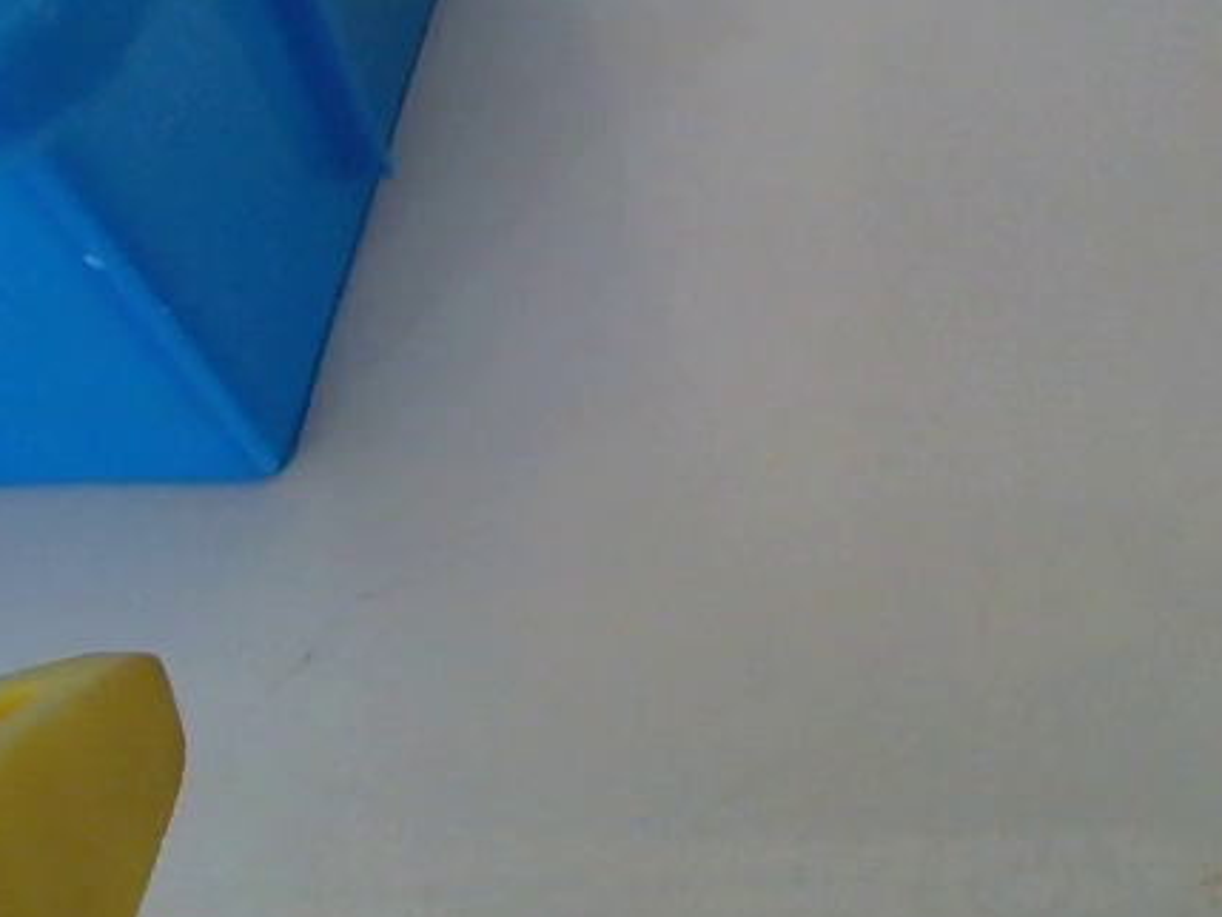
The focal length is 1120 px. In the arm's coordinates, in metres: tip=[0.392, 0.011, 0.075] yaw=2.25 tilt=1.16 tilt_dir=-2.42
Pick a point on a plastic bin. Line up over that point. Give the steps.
Plastic bin: pixel (89, 180)
Where the gripper would land: (771, 890)
Error right in the picture ≈ -0.074 m
Error up in the picture ≈ 0.060 m
Picture right, in the arm's axes = (cos(yaw), sin(yaw)) = (cos(2.25), sin(2.25)) = (-0.628, 0.778)
Picture up, in the arm's axes = (-sin(yaw), cos(yaw)) = (-0.778, -0.628)
Move = error right × picture right + error up × picture up = -0.074 × (-0.628, 0.778) + 0.060 × (-0.778, -0.628) = (0.000, -0.095) m
New position = tip + move = (0.392, 0.011) + (0.000, -0.095) = (0.392, -0.084) m
Length of the move = √(0.000² + (-0.095)²) = 0.095 m
Lined up to begin with (within 0.02 m)? 0.095 ≥ 0.02, so no
